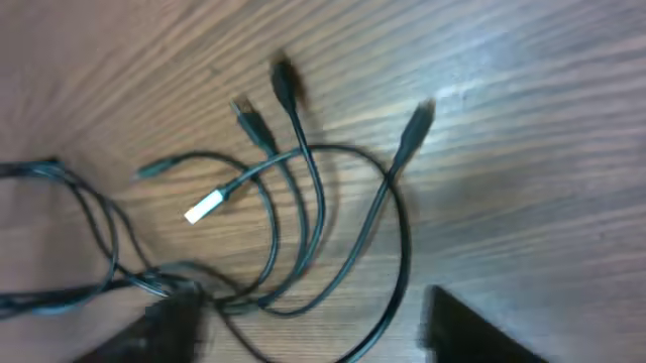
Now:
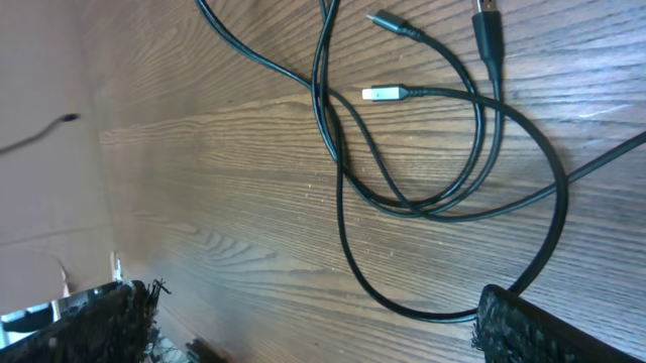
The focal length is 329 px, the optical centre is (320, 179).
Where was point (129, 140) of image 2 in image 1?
out of view
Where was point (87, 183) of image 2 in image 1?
out of view
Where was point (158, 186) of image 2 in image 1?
out of view
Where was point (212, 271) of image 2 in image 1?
out of view
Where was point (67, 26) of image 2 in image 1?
out of view
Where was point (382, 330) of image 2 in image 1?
out of view
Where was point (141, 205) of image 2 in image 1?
out of view
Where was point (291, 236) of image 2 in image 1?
hidden
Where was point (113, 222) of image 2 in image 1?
out of view
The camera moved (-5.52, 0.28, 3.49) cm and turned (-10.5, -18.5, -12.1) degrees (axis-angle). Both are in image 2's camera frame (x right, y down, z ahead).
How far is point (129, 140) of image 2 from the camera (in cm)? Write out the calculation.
Match in image 1: out of view, so can't triangulate
Depth by eye ~ 62.6 cm
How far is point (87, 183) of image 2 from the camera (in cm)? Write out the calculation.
Match in image 1: out of view, so can't triangulate
Depth by eye ~ 75.4 cm
